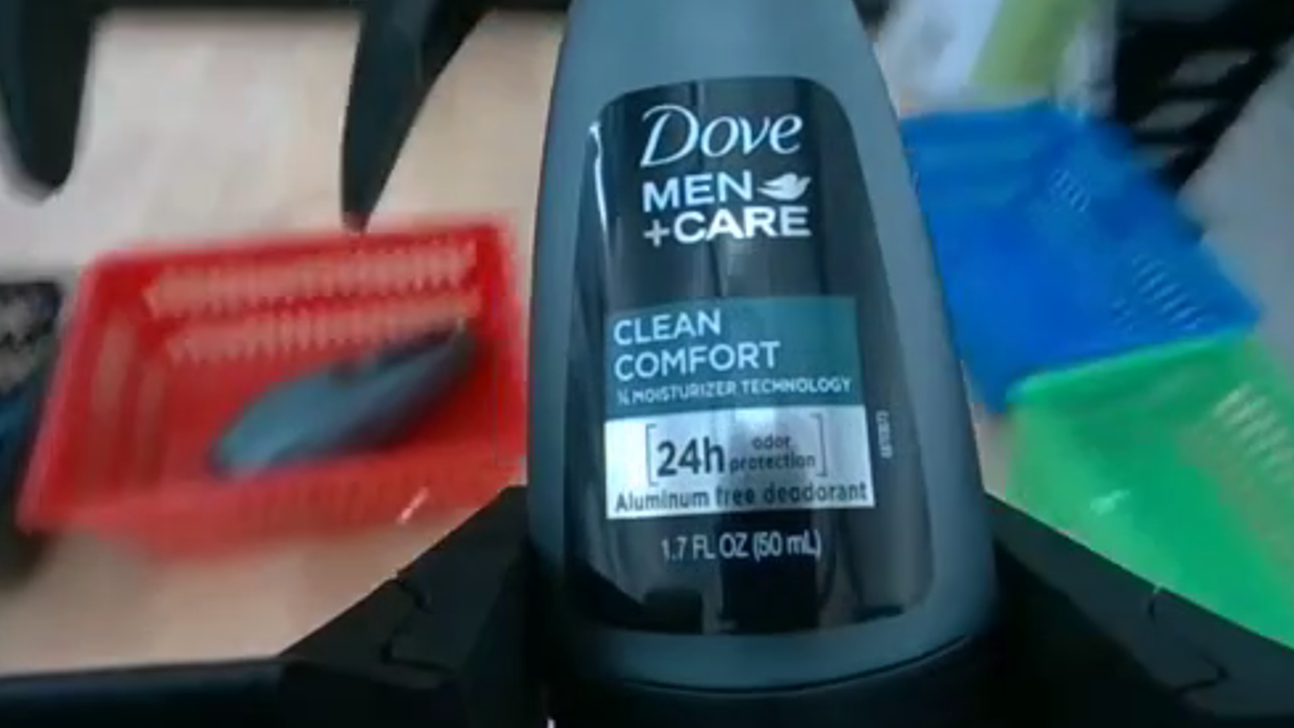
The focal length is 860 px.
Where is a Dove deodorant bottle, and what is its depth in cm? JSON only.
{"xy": [763, 538], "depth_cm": 7.7}
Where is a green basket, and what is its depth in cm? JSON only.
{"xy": [1186, 467], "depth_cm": 36.2}
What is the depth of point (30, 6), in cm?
16.2
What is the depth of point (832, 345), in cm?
8.2
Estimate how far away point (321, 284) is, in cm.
34.0
